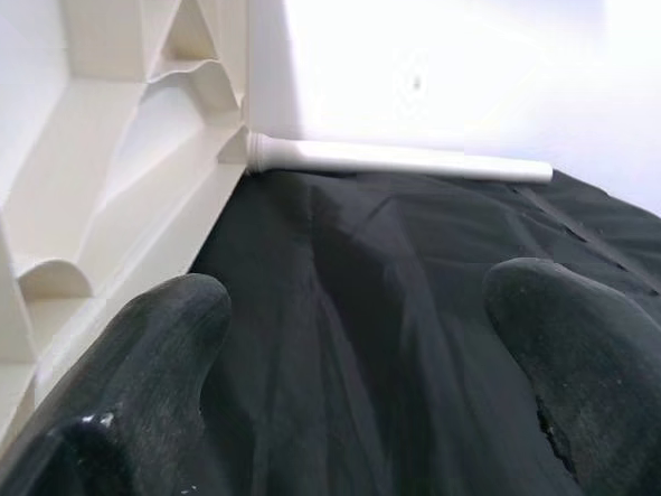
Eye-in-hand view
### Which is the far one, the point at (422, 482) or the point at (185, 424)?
the point at (422, 482)

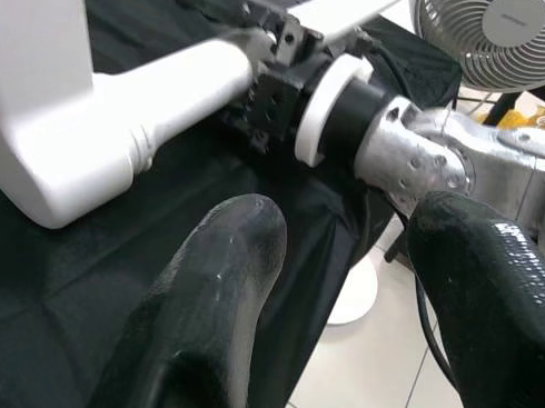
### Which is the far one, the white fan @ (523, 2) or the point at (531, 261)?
the white fan @ (523, 2)

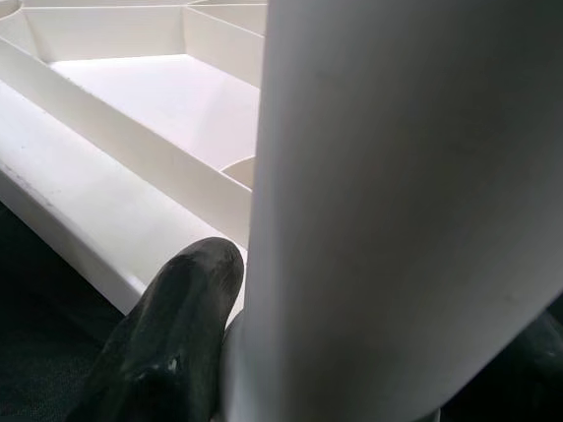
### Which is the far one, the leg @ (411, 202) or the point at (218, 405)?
the point at (218, 405)

